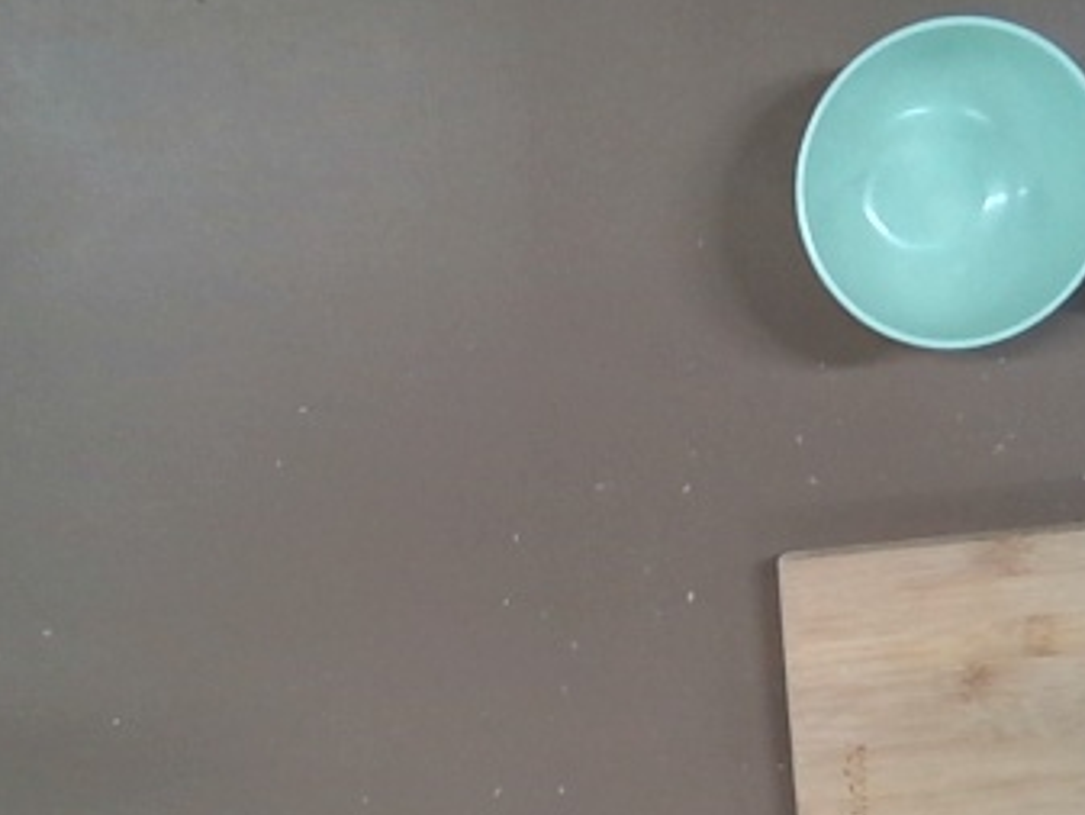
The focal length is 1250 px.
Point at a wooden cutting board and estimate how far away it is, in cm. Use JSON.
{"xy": [1070, 774], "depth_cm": 55.2}
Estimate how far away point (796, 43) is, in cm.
50.3
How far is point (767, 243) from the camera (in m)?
0.520
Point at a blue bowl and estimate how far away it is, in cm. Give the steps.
Location: (957, 169)
Edge pixels: (956, 17), (956, 346)
Span in pixels = 346 - 17 = 329 px
Real span ≈ 12.1 cm
Distance from the camera = focal length * real span / span in pixels = 1250 * 12.1 / 329 = 46.0 cm
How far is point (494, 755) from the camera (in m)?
0.569
